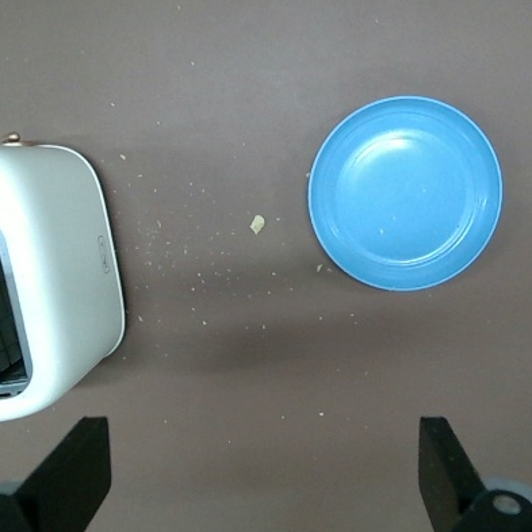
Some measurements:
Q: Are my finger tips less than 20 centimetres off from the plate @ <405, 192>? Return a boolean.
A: false
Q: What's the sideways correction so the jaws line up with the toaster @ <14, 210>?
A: 20.8 centimetres to the left, roughly.
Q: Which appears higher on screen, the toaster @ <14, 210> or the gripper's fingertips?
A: The toaster @ <14, 210> is higher in the picture.
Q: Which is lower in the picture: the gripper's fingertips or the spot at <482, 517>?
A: The spot at <482, 517> is lower in the picture.
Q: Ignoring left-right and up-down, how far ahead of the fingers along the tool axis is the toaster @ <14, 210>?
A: 23.9 centimetres from the fingertips.
